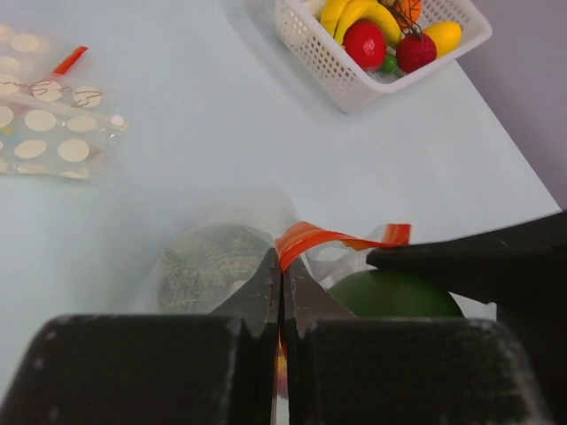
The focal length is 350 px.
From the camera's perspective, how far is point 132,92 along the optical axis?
0.453m

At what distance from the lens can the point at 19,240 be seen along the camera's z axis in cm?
35.0

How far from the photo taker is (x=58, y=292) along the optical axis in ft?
1.124

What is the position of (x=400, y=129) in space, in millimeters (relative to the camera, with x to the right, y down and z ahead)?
(192, -144, 579)

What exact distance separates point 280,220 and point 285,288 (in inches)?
13.55

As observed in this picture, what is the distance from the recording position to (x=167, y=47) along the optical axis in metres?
0.500

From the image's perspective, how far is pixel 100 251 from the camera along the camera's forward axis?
369 mm

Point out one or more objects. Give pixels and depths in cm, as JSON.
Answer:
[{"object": "rough grey-green ball", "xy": [208, 266], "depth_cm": 38.3}]

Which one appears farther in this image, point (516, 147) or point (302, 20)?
point (516, 147)

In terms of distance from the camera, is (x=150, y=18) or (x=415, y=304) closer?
(x=415, y=304)

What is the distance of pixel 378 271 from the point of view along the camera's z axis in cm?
18.8

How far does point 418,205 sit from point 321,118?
0.659 feet

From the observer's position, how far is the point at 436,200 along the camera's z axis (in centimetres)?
54.1

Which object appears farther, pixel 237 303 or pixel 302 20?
pixel 302 20

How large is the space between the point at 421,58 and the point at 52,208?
1.892 feet

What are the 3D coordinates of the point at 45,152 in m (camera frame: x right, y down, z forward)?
(-0.266, -0.069, 0.379)

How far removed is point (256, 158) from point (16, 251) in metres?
0.287

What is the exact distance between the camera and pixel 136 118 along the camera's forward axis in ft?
1.449
